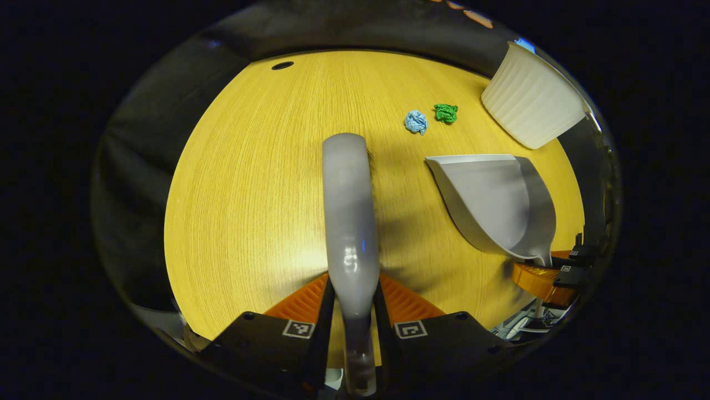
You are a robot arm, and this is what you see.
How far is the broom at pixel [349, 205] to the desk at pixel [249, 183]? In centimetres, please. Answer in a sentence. The estimated distance from the desk at pixel [249, 183] to the broom at pixel [349, 205] is 12.8 cm.
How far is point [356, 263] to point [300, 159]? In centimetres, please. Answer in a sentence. The estimated distance from point [300, 159] to point [356, 263] is 13.8 cm.
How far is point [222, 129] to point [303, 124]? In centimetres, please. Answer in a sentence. The estimated distance from point [303, 124] to point [222, 129] is 13.8 cm.
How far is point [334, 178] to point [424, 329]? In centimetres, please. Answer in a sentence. The estimated distance from point [424, 329] to point [334, 178] is 12.2 cm.
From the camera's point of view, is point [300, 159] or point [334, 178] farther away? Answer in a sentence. For point [334, 178] versus point [300, 159], the deeper object is point [300, 159].
